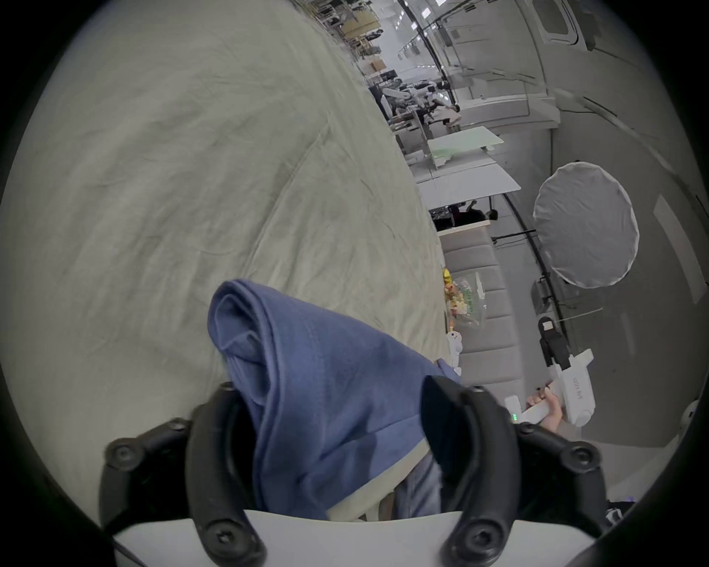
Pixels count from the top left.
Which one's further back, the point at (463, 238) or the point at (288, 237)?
point at (463, 238)

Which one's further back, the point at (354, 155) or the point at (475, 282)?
point at (475, 282)

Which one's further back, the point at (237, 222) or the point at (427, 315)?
point at (427, 315)

